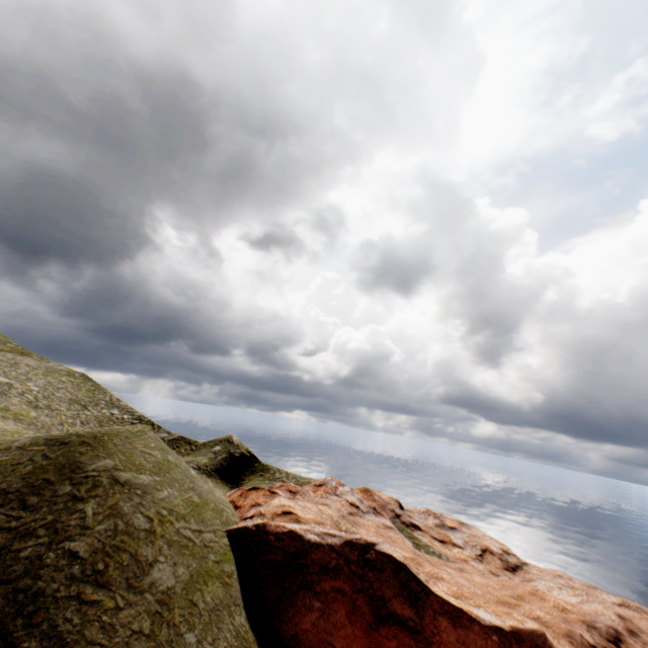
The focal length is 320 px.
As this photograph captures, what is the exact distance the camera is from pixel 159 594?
14.6 m

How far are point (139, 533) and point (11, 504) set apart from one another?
5.92 meters

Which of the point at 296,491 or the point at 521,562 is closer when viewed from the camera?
the point at 296,491

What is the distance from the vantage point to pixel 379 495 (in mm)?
37719

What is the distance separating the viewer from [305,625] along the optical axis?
17766 mm

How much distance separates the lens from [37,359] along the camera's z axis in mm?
55094

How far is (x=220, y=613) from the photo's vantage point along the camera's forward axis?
52.2 ft

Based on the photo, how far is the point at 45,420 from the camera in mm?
36062

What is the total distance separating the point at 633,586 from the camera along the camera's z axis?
64625 mm

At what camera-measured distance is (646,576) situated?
234 ft

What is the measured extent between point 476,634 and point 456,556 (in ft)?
61.9

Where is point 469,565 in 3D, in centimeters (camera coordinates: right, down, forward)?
(1473, 2448, 3284)

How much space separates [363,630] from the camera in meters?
17.9

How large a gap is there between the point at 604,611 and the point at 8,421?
2243 inches

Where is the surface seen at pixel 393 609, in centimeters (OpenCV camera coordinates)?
(398, 1637, 1861)

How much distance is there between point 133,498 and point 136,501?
0.24 metres

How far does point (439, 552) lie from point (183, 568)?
27.7m

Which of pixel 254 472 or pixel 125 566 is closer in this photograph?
pixel 125 566

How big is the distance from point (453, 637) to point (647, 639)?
24593 mm

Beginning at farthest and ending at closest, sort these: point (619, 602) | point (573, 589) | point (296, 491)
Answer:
point (573, 589)
point (619, 602)
point (296, 491)

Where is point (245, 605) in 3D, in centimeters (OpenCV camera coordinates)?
(-419, 1507, 1731)

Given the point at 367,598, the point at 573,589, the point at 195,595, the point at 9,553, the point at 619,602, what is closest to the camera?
the point at 9,553

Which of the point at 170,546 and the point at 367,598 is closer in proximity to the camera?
the point at 170,546
